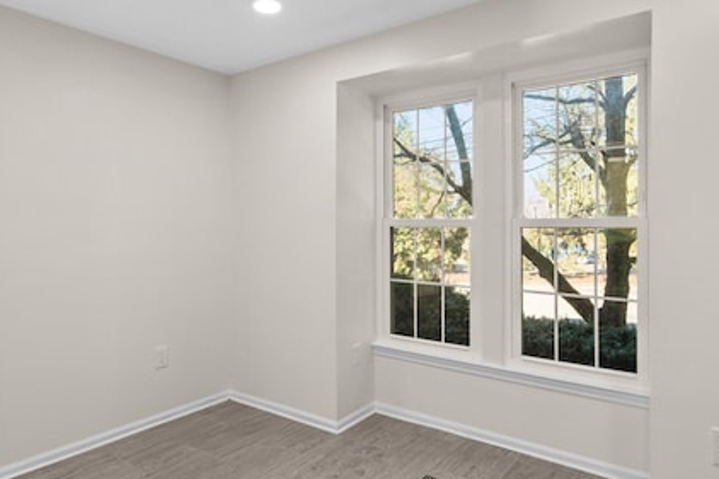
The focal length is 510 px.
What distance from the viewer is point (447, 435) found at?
3094 mm

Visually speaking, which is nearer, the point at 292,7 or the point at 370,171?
the point at 292,7

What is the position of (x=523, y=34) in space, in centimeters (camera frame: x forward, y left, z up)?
(242, -78, 98)

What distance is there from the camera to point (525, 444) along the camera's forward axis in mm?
2875

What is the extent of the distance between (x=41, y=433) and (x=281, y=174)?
1.99m

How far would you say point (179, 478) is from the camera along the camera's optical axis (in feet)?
8.47

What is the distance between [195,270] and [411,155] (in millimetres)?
1663

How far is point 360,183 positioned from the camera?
131 inches

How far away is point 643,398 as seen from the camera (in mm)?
2519

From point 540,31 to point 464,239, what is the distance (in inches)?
50.2

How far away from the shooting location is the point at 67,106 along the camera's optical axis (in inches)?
107

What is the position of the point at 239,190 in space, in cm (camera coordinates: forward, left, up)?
(367, 88, 37)

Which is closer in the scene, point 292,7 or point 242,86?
point 292,7

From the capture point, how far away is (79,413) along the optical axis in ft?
9.33

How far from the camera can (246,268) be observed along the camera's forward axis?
3.66 metres

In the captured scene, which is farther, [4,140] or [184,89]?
[184,89]

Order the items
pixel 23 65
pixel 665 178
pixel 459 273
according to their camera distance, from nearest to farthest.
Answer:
pixel 665 178 → pixel 23 65 → pixel 459 273

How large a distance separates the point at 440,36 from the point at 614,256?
1.45 m

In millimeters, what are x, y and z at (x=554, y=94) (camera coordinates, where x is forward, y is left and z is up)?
(2841, -1071, 806)

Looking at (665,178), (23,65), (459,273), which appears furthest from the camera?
(459,273)

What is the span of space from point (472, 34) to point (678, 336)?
1647 mm

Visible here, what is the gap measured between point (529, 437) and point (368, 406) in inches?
40.5

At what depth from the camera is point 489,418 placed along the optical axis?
3004mm
